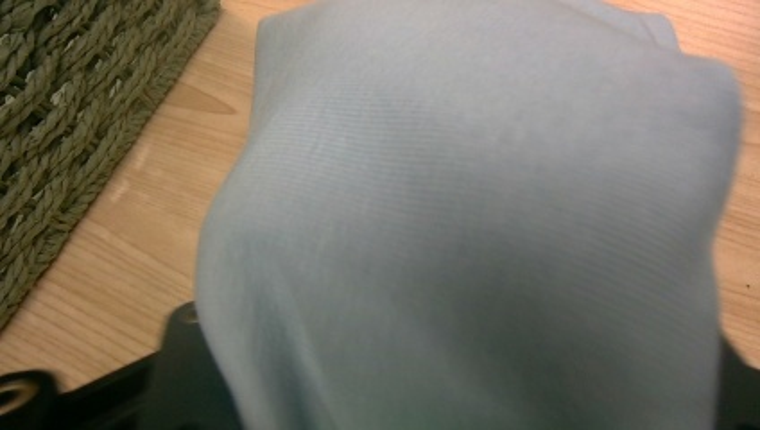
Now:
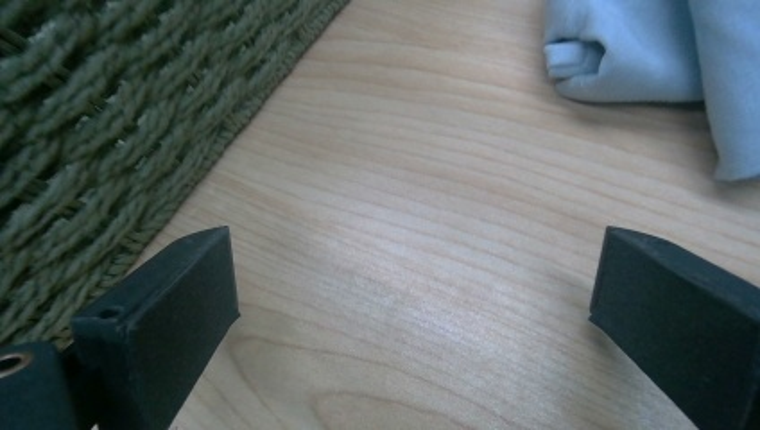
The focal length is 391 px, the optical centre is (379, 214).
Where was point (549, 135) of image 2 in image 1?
out of view
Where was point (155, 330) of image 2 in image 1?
on the gripper
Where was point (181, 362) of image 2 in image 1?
on the gripper
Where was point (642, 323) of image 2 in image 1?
on the gripper
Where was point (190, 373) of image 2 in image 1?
on the gripper
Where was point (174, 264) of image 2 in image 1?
on the gripper
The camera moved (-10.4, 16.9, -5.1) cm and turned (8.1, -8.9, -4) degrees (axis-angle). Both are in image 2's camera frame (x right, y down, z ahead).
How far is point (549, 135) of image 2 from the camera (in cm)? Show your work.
Same point in image 1: out of view, so can't triangulate
Depth: about 13.2 cm
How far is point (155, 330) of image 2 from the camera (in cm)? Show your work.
Same point in image 1: it moves with the camera, so can't triangulate
Depth: about 6.0 cm
